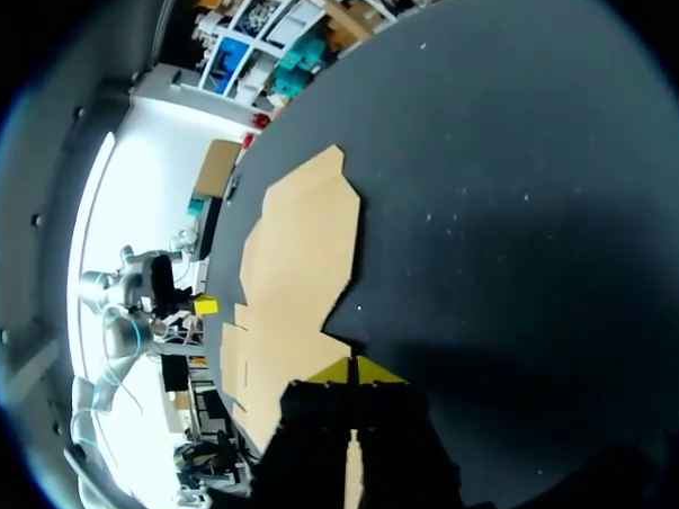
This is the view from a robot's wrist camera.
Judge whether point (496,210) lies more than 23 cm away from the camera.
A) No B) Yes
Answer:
A
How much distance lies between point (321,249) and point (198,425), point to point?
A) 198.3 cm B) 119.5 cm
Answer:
A
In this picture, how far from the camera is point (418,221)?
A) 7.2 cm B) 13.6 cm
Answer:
B
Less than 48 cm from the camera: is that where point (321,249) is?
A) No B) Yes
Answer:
B
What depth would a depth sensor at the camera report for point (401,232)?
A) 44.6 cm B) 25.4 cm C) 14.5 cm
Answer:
C
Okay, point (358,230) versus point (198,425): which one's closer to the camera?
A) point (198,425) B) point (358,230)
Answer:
B
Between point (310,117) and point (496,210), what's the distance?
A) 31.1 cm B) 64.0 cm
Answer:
A
